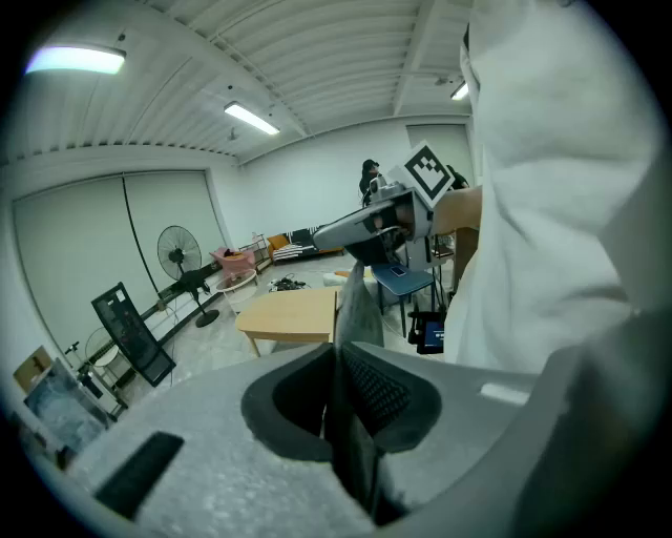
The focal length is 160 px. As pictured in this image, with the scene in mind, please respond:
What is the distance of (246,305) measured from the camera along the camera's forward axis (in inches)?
79.01

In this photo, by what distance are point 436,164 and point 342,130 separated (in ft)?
12.720

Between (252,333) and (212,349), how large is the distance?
103.5cm

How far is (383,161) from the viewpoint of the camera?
2.961 metres

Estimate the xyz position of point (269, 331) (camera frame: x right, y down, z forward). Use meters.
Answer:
(-0.435, 0.430, 0.939)

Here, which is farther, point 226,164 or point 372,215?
point 226,164

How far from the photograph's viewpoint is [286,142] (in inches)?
115.18

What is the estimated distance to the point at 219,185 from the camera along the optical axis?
2.863 metres

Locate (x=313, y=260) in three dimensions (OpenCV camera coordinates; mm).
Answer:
(-524, -125, 3576)

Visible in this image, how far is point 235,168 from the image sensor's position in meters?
3.267

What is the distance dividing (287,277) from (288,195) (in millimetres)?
2033

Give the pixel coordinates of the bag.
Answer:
(357, 309)

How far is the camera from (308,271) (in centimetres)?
299.5

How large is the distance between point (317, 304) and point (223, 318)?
1823mm

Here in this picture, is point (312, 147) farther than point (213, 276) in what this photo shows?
Yes

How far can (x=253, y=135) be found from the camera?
2.481m

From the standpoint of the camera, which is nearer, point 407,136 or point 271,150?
point 407,136

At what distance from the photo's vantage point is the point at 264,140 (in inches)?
111.68
